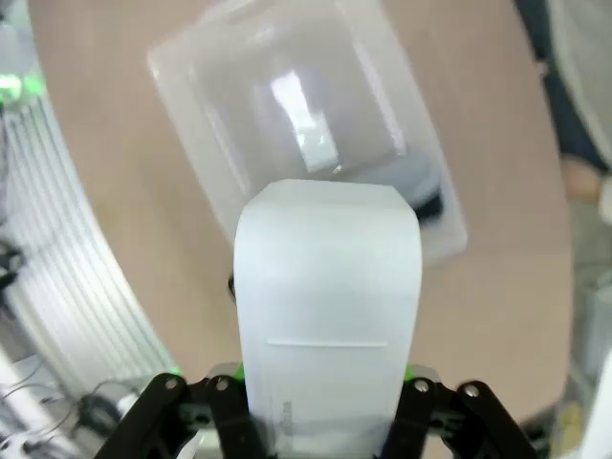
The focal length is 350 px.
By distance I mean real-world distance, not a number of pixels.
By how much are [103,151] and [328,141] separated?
0.903 ft

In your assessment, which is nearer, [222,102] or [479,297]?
[222,102]

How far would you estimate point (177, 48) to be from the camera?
32.9cm

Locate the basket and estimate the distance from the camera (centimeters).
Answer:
(177, 96), 34.6 centimeters

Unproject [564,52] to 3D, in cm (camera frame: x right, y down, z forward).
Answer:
(34.8, -24.8, 32.2)

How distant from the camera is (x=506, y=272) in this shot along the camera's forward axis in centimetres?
41.6

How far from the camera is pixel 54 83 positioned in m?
0.340

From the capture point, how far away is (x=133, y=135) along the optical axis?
0.364 meters

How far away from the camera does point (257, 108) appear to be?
1.157 ft

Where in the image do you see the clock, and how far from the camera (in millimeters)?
(327, 288), 80 millimeters

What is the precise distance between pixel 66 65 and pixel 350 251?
0.471 m

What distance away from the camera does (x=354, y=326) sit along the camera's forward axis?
0.083 metres

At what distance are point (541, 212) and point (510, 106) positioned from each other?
0.149 m

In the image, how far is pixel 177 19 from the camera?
1.041 feet

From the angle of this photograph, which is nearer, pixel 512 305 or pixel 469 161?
pixel 469 161

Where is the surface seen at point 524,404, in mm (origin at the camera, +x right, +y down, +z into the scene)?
(405, 314, 498)

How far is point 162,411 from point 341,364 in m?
0.056

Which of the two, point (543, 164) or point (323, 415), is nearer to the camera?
point (323, 415)

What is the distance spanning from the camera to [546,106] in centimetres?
34.7
